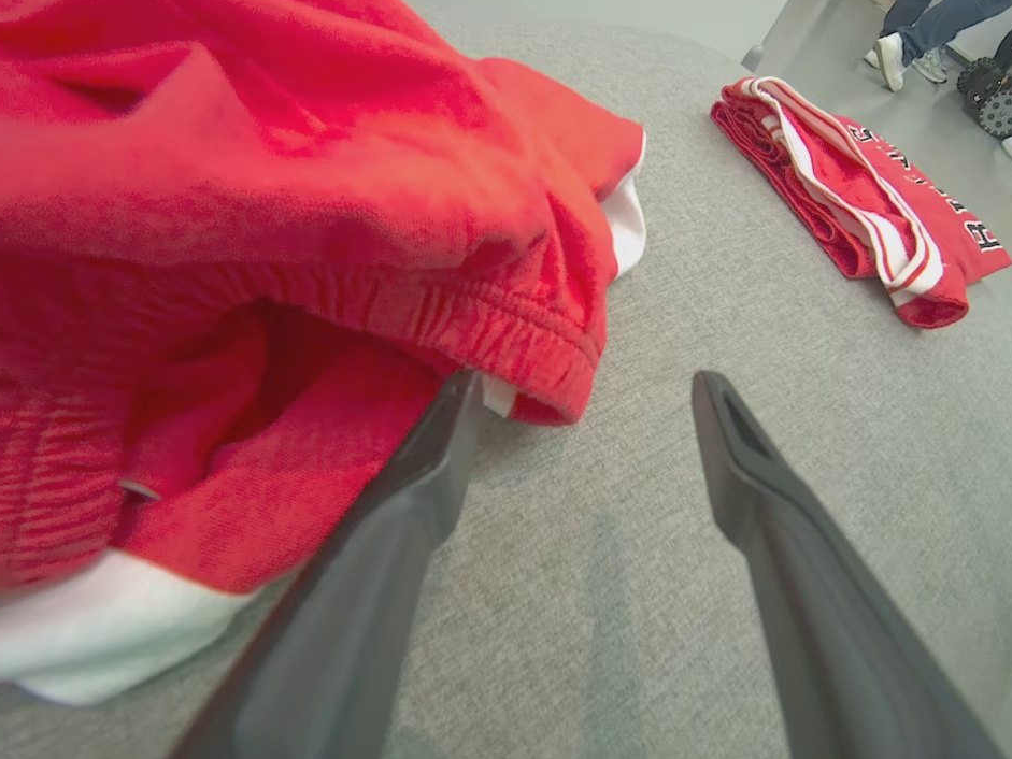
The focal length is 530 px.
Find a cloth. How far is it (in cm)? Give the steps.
Position in the image: (898, 233)
Endpoints: (725, 87), (966, 293)
Span in the image = sqrt((966 - 725)^2 + (293 - 87)^2) = 317 px
Actual span: about 18.8 cm
Distance = focal length * actual span / span in the image = 530 * 18.8 / 317 = 31.4 cm
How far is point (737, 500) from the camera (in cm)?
8.1
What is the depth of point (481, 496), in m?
0.139
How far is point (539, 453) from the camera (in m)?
0.153
